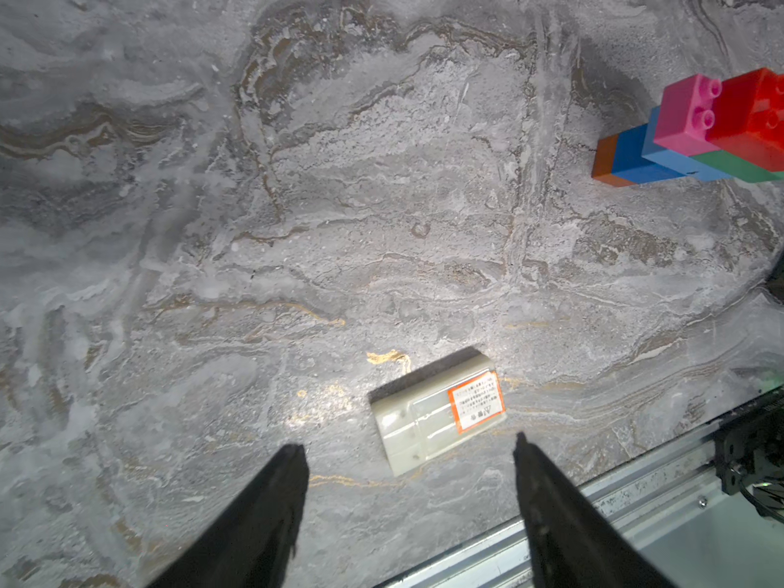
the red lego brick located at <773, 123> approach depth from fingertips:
5.1in.
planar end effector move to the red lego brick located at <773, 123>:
7.7in right / 3.1in up.
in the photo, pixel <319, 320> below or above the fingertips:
Above.
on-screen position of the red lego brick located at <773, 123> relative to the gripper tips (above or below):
Above.
